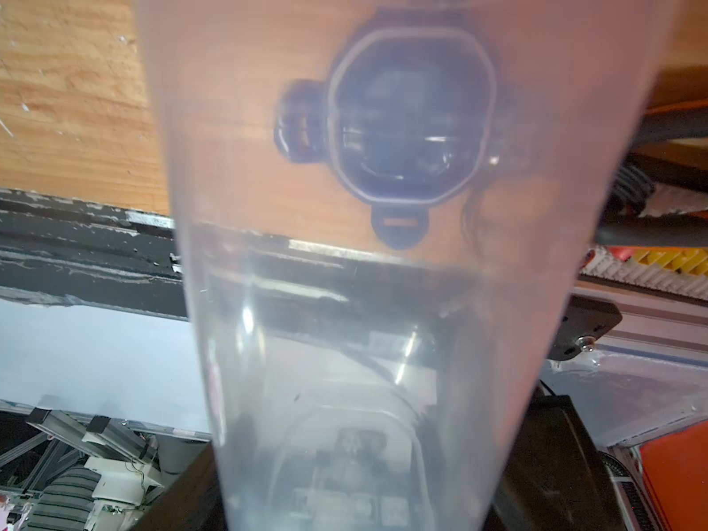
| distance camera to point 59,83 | 14.7 cm |
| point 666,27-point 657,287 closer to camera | point 666,27 |
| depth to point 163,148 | 16.7 cm |
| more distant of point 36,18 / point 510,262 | point 510,262 |
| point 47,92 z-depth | 15.0 cm |
